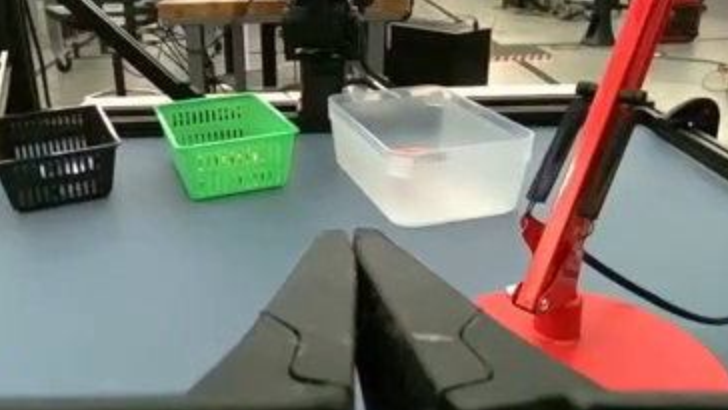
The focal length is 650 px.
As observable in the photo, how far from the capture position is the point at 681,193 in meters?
0.583

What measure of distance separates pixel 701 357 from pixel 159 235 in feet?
1.190

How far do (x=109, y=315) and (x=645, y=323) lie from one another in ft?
1.004

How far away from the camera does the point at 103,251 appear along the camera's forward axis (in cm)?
47.3

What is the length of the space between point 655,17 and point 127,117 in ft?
2.062

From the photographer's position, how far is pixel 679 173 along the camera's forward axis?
0.628m

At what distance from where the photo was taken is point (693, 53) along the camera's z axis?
4.086 meters

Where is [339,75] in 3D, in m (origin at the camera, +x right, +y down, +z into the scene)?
(-0.030, -0.148, 0.737)

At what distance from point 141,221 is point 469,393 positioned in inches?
19.64

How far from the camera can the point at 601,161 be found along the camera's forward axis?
12.23 inches

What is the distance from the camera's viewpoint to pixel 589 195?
30.9 cm

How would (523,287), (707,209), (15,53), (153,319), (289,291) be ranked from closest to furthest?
(289,291), (523,287), (153,319), (707,209), (15,53)

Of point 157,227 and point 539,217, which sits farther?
point 539,217

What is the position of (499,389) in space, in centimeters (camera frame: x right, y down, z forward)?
(1.2, 1.7, 6.2)

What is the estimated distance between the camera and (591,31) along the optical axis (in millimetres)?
3922

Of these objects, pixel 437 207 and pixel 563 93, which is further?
pixel 563 93

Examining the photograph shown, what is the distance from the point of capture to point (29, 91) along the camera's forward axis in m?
0.794

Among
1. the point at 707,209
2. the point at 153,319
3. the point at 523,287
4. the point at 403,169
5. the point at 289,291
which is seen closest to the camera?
the point at 289,291

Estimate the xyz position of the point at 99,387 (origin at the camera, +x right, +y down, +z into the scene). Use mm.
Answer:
(-141, 96, 337)

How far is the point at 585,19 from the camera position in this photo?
4017 millimetres

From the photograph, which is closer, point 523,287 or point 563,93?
point 523,287

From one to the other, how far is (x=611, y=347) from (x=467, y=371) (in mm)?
300

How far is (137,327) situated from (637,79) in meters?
0.304
